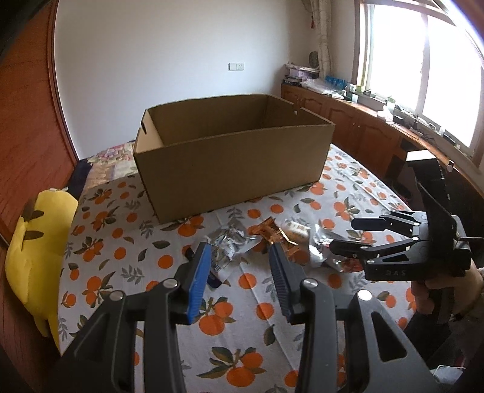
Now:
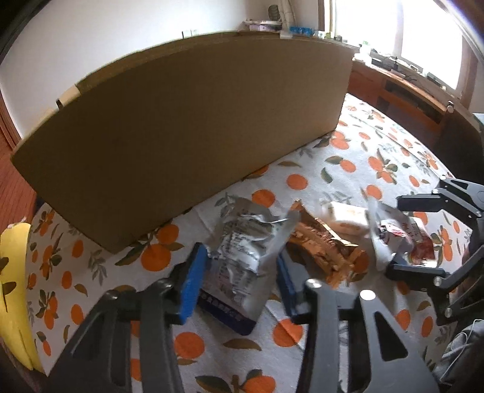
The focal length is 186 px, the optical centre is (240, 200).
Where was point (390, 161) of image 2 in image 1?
[354, 206]
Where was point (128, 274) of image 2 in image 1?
[168, 235]
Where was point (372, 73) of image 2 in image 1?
[391, 131]
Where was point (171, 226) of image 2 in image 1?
[199, 217]
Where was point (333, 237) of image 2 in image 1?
[283, 236]
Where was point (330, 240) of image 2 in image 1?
[281, 237]
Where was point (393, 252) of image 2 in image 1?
[325, 258]
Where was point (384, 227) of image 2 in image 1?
[321, 242]
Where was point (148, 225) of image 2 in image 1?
[188, 212]
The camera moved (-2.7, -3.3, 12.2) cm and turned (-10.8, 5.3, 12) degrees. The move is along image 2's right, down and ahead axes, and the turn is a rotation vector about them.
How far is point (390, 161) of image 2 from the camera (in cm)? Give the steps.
Same point in image 1: (354, 206)
Lens distortion: too large to triangulate
Depth ≈ 18.5 cm
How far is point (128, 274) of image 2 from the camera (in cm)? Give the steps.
Same point in image 1: (168, 235)
Lens distortion: too large to triangulate
Depth ≈ 12.2 cm
